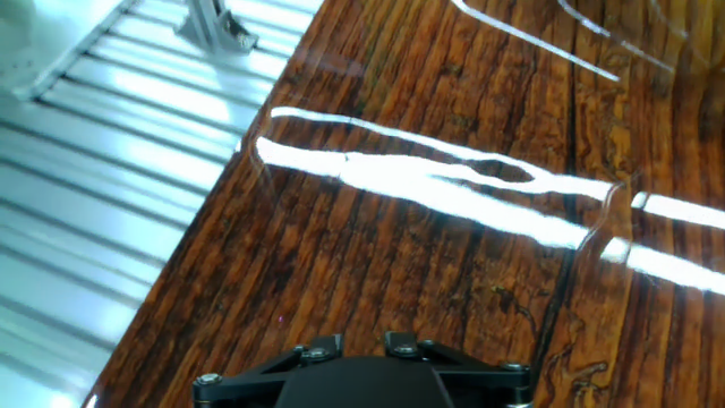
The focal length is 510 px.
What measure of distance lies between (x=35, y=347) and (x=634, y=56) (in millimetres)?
671

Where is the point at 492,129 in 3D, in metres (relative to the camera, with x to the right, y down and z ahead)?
(0.131, -0.085, 0.536)

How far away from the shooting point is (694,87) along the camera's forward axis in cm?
56.3

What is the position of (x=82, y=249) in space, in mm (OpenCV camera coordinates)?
(-260, 35, 470)

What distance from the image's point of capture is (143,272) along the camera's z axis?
0.46 m

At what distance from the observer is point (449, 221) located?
1.574 feet

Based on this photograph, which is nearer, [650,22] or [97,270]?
[97,270]

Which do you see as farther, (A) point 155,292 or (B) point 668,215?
(B) point 668,215

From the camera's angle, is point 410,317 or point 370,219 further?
point 370,219

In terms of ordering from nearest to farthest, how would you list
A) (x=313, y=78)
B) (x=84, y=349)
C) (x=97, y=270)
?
(x=84, y=349) → (x=97, y=270) → (x=313, y=78)

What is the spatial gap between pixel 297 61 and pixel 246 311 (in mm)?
302

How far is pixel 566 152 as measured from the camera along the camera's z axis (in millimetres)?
519

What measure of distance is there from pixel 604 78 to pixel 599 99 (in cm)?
3.2

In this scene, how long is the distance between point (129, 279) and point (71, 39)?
1.107 ft

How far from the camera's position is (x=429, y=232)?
1.553 ft

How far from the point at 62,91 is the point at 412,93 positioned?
39.2 cm

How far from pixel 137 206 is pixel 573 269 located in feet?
1.34

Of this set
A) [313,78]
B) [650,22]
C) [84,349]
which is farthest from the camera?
[650,22]

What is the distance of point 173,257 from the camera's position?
464 mm

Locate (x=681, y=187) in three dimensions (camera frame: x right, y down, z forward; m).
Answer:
(0.304, -0.023, 0.496)

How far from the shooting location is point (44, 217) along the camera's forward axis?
48.9cm

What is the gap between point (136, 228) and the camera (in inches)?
18.90

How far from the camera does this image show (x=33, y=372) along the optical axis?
414 mm
